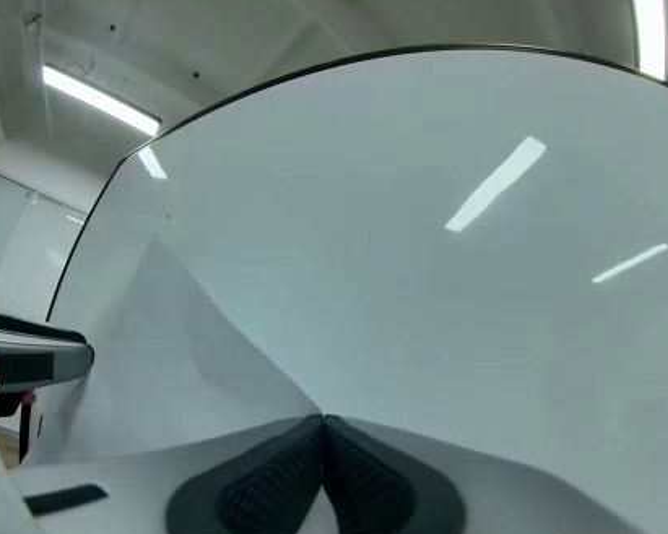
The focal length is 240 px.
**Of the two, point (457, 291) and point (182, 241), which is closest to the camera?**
point (457, 291)

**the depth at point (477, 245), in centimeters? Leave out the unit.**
14.0

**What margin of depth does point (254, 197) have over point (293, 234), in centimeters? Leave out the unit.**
3.7

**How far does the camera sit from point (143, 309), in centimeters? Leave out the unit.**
20.8

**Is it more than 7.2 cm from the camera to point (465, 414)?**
Yes

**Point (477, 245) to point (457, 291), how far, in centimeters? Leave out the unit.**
3.3

